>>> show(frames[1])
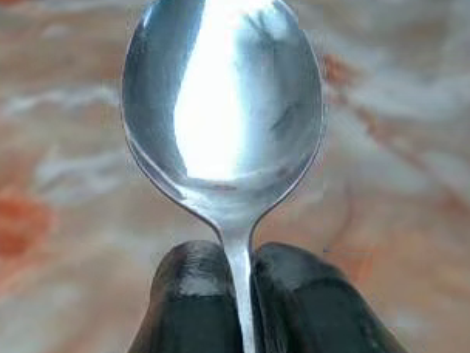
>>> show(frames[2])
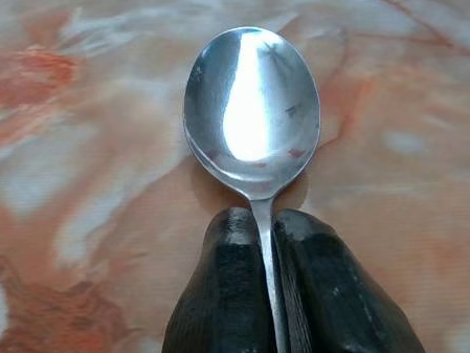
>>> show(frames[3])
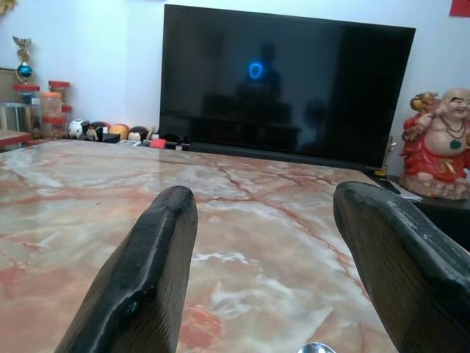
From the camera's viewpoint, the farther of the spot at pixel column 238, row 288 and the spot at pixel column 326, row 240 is the spot at pixel column 326, row 240.
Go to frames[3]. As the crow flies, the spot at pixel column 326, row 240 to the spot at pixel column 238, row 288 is 16.4cm.
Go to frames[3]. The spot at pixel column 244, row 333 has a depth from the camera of 23.6cm.
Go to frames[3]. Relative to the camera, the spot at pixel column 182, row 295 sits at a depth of 7.7cm.
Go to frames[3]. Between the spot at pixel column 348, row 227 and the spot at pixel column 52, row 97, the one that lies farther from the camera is the spot at pixel column 52, row 97.
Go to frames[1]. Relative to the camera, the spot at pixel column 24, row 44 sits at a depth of 37.9cm.
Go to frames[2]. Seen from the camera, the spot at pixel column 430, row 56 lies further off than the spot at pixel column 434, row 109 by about 2.5cm.
